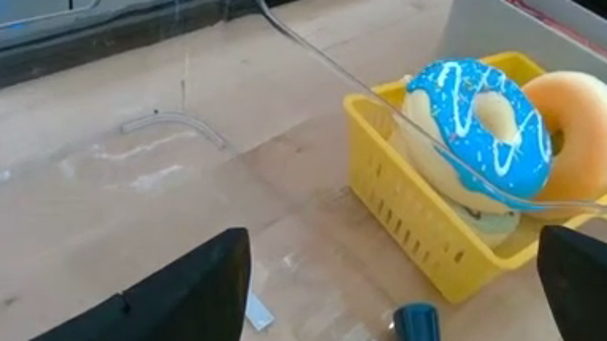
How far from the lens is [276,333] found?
0.225 m

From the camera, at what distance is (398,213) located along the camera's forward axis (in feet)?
0.819

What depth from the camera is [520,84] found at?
32.3 cm

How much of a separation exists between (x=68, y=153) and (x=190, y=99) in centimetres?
7.7

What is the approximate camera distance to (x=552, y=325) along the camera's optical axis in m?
0.253

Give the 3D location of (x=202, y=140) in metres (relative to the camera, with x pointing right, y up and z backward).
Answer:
(-0.057, 0.017, -0.296)

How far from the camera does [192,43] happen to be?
0.356 metres

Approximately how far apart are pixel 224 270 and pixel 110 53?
10.90 inches

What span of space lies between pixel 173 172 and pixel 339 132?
0.347 ft

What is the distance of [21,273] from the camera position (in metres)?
0.224

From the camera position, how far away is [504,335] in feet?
0.803

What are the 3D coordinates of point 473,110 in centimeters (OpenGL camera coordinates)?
(8.1, 2.9, -23.9)

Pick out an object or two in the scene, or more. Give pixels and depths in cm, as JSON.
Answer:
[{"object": "donuts", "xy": [515, 135], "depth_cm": 24.4}]

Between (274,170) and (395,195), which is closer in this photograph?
(395,195)

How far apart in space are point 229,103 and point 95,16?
9.9cm

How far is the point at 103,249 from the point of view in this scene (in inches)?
9.39

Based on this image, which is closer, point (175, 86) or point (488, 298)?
point (488, 298)

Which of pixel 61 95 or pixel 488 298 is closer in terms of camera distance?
pixel 488 298
